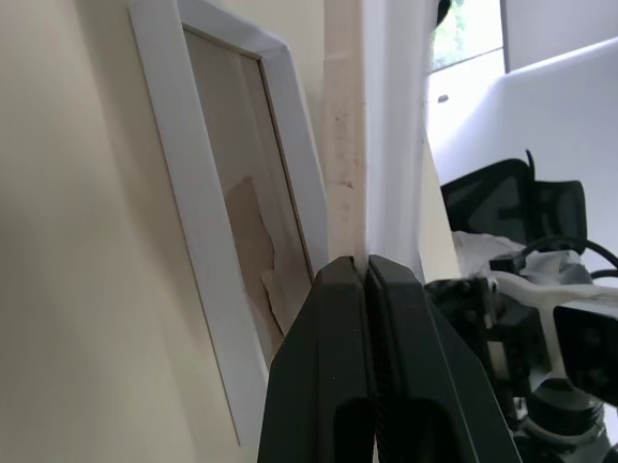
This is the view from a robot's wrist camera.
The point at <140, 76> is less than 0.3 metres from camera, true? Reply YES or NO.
YES
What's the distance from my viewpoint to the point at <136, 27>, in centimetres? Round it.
16
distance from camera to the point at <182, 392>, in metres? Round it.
0.15
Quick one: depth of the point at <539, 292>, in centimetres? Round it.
21
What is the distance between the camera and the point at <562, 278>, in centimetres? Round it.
25
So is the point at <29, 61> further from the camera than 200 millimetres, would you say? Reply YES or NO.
NO
